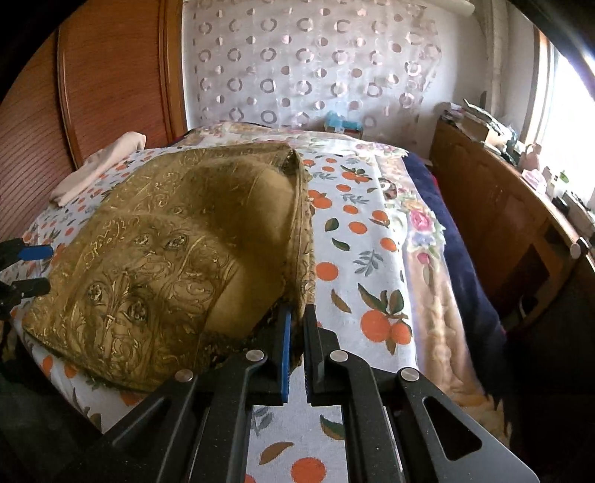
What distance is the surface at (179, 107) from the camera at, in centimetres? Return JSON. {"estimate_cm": 169.1}
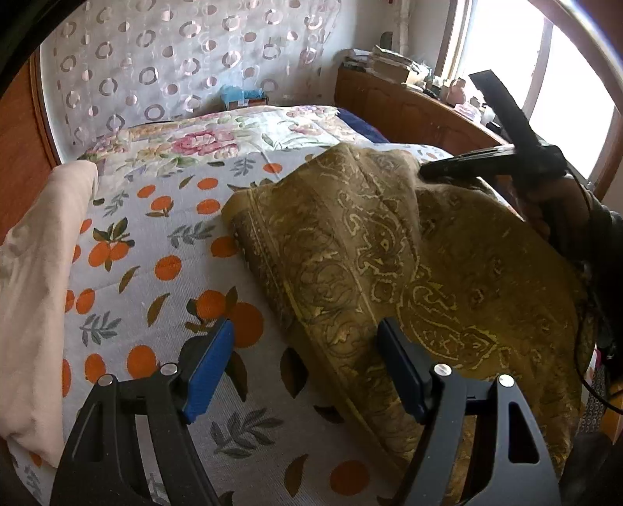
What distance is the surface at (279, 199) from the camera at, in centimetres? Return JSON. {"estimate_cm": 15.1}
